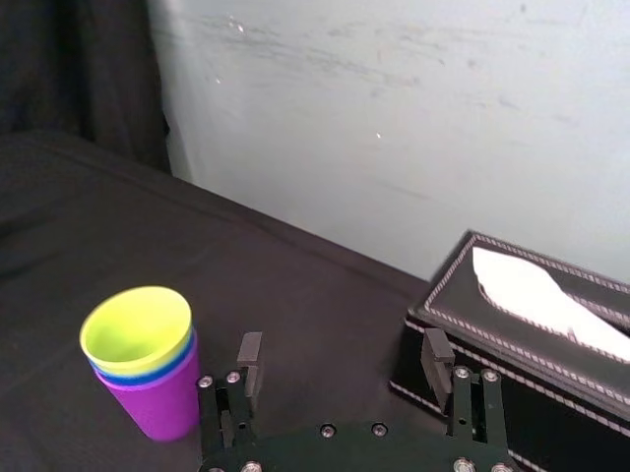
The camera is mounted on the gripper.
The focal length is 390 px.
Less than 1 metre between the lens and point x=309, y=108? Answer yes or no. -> yes
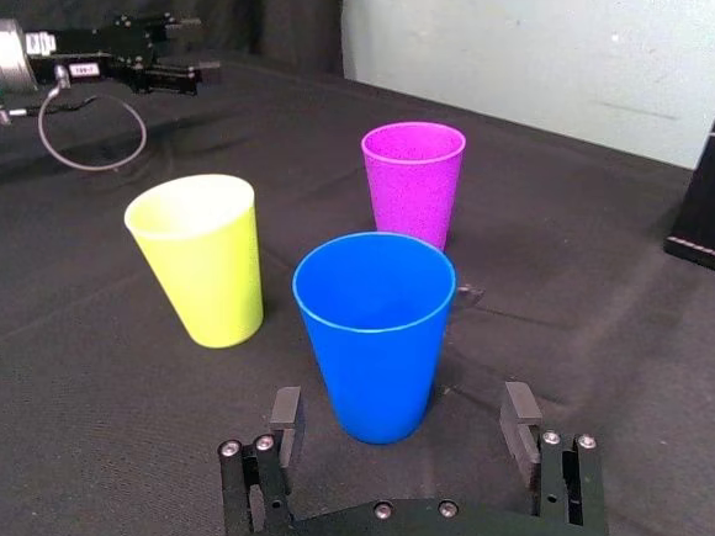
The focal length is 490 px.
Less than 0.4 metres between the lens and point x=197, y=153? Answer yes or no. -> no
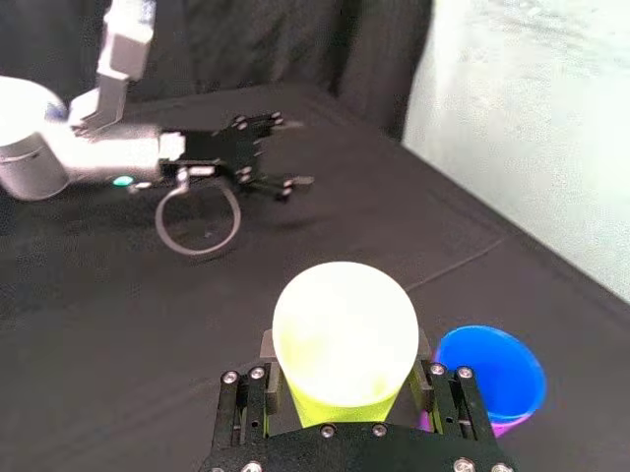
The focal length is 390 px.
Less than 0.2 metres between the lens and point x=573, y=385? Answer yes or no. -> no
